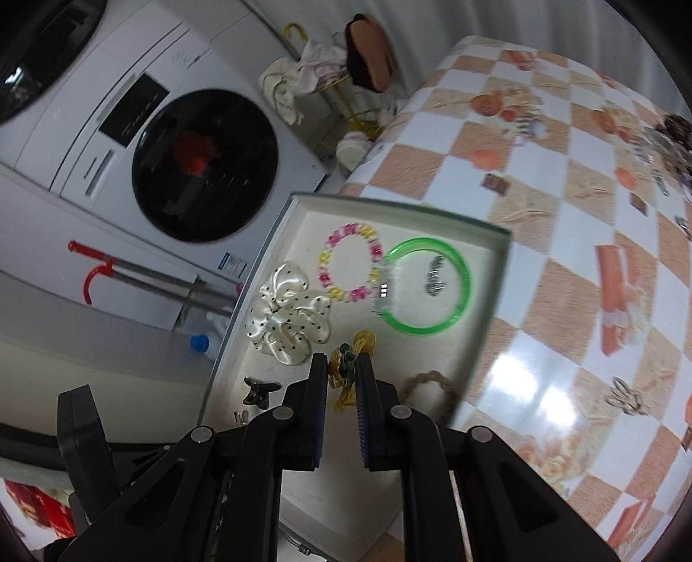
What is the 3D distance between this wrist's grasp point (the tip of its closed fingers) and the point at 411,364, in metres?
0.084

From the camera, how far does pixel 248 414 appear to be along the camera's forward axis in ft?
0.805

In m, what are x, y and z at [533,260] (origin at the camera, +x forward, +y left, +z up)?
(0.173, -0.158, 0.028)

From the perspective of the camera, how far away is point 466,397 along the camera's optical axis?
171mm

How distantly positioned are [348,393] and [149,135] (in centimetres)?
77.1

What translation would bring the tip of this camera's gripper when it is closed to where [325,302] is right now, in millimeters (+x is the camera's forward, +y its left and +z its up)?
(96, 13, 30)

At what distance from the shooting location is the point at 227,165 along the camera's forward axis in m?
0.705

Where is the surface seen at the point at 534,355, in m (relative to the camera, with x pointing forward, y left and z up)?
(0.155, -0.146, -0.045)

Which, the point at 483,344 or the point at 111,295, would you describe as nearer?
the point at 483,344

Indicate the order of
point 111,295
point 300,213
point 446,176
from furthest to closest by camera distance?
point 111,295, point 300,213, point 446,176

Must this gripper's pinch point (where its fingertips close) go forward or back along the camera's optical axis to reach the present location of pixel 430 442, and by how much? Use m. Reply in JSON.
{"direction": "back", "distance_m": 0.068}

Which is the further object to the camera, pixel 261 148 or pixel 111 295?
pixel 261 148

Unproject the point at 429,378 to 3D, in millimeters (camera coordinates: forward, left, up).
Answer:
(183, -67, -62)

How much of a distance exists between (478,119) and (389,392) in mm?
308

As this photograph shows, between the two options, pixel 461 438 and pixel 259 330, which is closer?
pixel 461 438

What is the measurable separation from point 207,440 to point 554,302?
22.9cm

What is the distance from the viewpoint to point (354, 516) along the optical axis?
0.562 ft

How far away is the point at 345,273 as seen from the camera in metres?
0.239

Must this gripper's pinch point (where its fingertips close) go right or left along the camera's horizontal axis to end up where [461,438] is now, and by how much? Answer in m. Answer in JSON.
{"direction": "right", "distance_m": 0.037}

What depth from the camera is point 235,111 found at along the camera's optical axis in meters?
0.624

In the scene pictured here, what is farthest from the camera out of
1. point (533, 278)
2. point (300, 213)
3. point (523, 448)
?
point (300, 213)

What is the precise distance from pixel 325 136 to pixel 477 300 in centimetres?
130.7

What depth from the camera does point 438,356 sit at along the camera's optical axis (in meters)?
0.185

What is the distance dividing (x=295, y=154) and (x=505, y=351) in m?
0.961

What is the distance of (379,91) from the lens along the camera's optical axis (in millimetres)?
596

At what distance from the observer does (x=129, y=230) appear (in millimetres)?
570

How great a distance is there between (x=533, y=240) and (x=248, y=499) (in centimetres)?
24.4
